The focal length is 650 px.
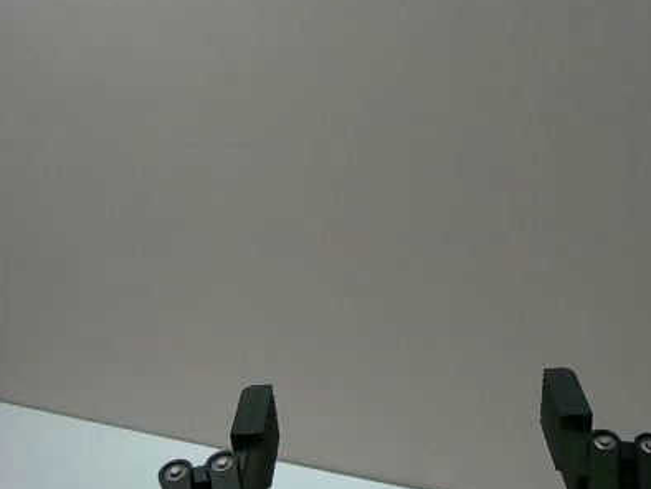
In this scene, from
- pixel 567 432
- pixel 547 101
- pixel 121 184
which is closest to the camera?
pixel 567 432

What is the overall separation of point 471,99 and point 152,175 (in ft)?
0.917

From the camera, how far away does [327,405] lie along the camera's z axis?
518 mm

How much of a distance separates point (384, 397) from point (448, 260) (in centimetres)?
12.9

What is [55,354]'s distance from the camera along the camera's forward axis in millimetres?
708

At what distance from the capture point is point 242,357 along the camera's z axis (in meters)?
0.553

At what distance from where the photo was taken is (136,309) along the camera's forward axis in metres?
0.606

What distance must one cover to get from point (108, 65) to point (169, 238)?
145 mm

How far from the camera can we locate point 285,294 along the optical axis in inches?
19.76

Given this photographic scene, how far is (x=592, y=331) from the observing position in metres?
0.375

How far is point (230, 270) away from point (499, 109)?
257 mm

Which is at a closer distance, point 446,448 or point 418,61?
point 418,61

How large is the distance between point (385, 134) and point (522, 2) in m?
0.117

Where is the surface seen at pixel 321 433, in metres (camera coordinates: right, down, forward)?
(-0.002, 0.151, 0.533)

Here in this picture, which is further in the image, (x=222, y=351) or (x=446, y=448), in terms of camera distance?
(x=222, y=351)

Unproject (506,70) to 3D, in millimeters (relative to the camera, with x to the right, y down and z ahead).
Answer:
(100, -97, 349)

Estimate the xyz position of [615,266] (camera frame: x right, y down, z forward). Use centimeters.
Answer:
(16.3, 1.3, 35.3)

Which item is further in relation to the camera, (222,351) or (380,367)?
(222,351)

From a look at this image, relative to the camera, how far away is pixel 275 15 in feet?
1.374

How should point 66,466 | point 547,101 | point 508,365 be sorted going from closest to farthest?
point 547,101 → point 508,365 → point 66,466

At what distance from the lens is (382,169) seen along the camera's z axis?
16.37 inches

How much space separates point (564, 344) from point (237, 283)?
25.6 centimetres

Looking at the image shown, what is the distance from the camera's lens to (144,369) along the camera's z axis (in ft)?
2.070
